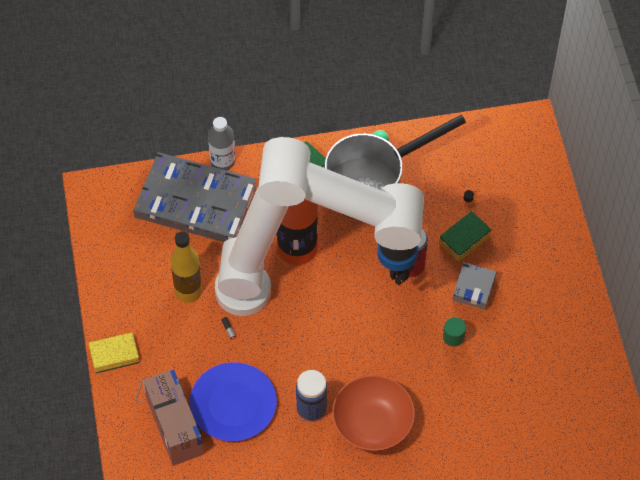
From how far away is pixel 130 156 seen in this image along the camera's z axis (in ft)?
16.73

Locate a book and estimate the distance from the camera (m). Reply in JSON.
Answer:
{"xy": [194, 198], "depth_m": 4.114}

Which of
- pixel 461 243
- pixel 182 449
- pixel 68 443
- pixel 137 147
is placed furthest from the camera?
pixel 137 147

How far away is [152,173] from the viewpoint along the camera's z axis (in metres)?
4.15

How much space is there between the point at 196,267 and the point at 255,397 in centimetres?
30.0

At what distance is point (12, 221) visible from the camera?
4994 mm

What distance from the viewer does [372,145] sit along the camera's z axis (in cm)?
415.6

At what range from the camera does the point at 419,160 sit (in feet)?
13.80

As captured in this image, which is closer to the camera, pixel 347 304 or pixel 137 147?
pixel 347 304

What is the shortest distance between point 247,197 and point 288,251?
177 mm

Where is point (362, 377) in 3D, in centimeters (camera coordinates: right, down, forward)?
(8.9, 28.7, 387.9)

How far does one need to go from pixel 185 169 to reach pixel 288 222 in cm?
35.4

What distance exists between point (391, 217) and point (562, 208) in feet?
2.10

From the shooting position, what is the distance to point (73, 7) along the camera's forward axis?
5.35m

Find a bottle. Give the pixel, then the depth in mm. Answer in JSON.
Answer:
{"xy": [185, 270], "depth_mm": 3899}

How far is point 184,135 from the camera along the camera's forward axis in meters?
5.13

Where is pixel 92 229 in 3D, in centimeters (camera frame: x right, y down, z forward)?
(-50.4, -2.3, 411.1)

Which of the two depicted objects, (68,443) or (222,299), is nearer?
(222,299)

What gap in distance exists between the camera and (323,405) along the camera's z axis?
12.591 feet
